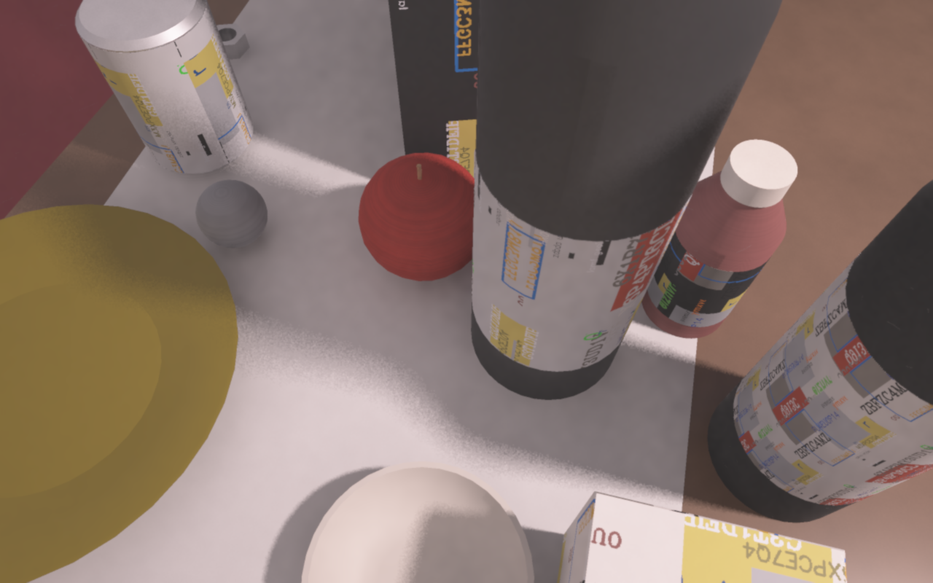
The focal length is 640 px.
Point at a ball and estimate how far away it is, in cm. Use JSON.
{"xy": [231, 213], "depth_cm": 38.6}
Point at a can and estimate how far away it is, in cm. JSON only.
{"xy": [170, 79], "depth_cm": 37.9}
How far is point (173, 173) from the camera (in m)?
0.451
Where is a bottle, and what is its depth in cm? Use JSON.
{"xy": [721, 240], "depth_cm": 31.1}
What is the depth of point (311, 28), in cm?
53.3
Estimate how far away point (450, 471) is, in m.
0.318
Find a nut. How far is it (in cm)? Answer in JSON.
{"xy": [233, 40], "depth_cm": 50.4}
